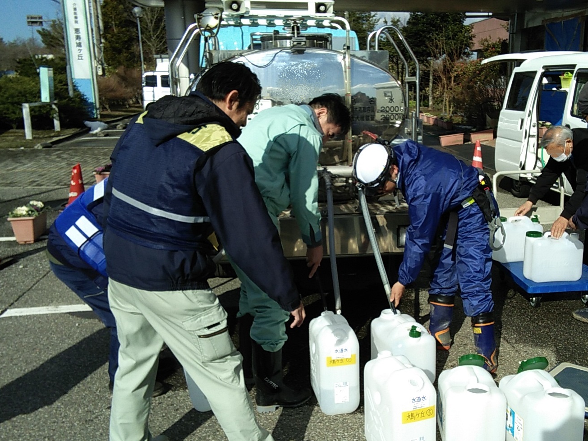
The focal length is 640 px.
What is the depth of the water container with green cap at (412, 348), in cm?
371.3
